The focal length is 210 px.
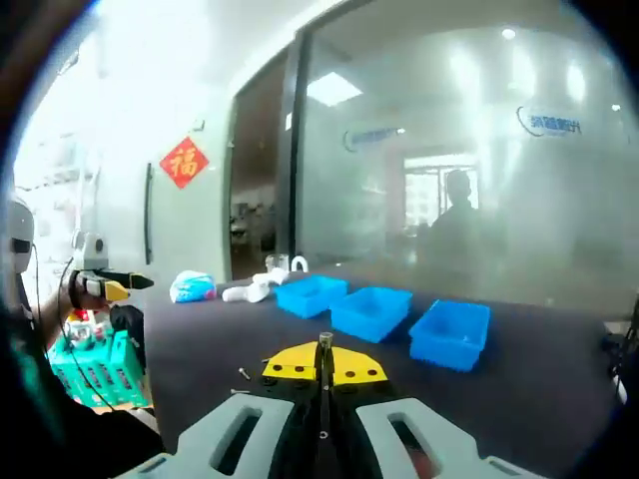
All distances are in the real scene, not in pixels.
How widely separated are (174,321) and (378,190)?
0.720 metres

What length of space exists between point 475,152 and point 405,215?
12.03 inches

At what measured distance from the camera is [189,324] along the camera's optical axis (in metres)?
0.367

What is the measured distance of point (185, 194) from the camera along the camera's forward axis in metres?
1.379

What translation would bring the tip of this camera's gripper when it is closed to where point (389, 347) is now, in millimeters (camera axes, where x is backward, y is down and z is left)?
(-200, 120, -92)

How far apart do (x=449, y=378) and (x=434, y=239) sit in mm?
443

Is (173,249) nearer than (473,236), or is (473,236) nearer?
(473,236)

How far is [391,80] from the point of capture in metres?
0.583

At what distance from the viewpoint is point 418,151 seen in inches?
22.77

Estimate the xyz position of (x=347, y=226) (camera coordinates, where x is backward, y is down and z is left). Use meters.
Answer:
(-0.804, -0.078, -0.067)

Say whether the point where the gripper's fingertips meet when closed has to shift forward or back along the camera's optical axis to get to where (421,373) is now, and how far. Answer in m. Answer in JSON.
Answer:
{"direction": "forward", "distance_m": 0.119}

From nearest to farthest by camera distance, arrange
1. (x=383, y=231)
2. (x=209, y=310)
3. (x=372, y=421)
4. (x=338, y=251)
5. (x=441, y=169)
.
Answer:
(x=372, y=421) < (x=209, y=310) < (x=441, y=169) < (x=383, y=231) < (x=338, y=251)

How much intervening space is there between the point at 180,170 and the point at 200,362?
1.660 meters

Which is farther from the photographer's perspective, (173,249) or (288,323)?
(173,249)

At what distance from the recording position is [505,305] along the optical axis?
416 mm

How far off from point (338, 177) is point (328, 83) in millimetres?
492

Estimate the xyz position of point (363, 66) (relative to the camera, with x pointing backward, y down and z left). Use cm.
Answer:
(-64.3, -75.8, -14.1)

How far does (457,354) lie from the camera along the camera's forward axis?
234 mm

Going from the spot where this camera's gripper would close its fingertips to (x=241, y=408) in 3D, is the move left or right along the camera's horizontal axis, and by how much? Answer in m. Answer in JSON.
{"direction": "left", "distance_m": 0.039}

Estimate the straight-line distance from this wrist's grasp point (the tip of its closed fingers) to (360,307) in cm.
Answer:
36.2

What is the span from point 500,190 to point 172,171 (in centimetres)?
197.3

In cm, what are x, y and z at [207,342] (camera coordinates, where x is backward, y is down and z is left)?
(-31.6, 17.9, 22.9)

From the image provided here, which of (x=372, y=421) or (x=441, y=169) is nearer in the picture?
(x=372, y=421)

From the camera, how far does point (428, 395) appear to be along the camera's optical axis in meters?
0.198

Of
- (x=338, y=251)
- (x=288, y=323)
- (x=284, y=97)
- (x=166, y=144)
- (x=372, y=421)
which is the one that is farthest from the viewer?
(x=166, y=144)

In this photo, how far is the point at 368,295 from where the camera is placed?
49.7cm

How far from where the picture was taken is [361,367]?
7.9cm
